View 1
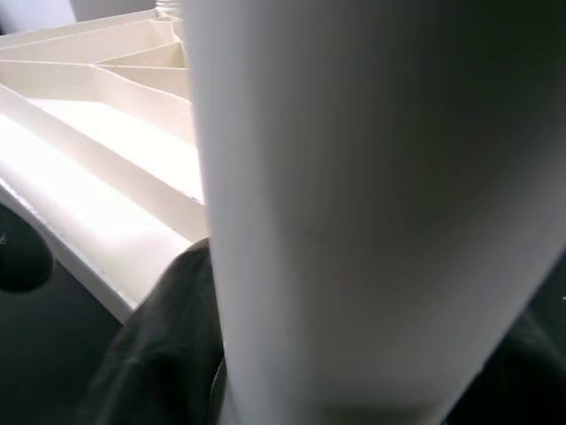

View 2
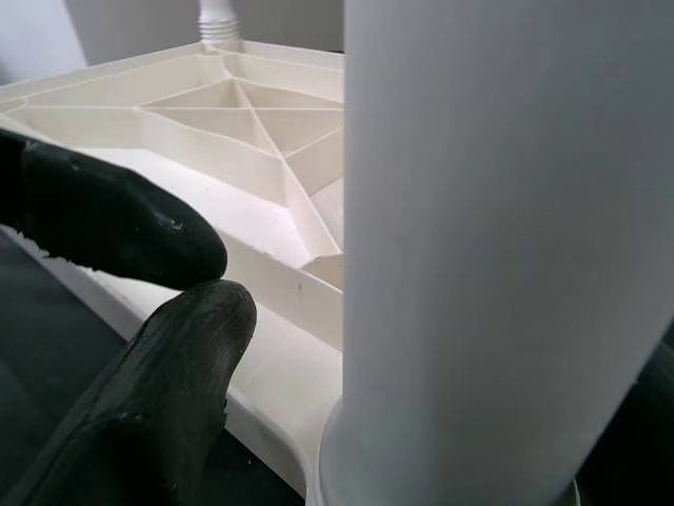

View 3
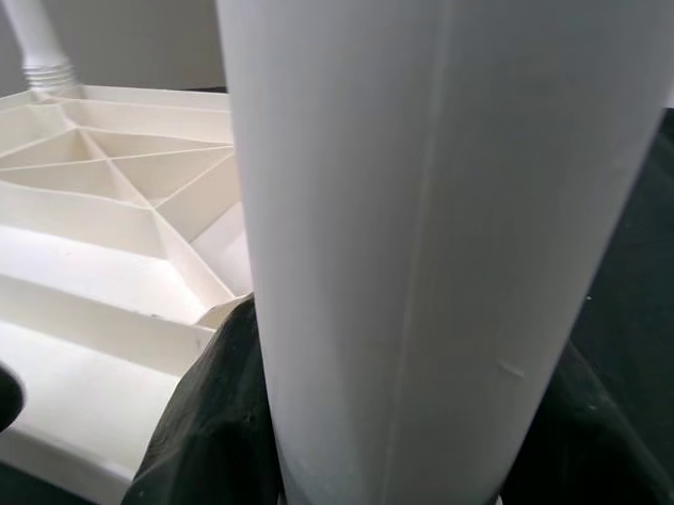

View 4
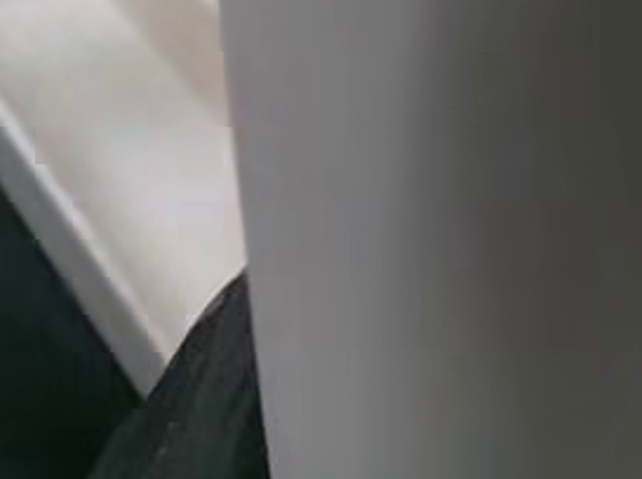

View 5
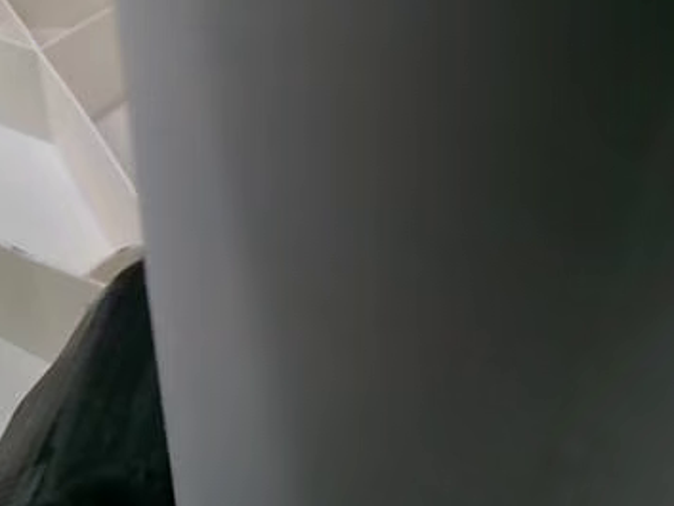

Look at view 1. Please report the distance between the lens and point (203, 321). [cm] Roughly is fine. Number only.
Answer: 6
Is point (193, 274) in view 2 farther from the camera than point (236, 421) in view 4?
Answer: yes
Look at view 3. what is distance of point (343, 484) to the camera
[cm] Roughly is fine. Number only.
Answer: 6
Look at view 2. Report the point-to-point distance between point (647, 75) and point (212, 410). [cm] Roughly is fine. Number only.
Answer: 7
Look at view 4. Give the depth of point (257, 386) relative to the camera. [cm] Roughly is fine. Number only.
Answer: 7
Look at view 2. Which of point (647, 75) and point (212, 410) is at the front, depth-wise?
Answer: point (647, 75)
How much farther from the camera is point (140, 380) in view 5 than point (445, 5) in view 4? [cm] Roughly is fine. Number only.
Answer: 2
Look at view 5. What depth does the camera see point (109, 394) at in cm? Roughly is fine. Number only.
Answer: 6
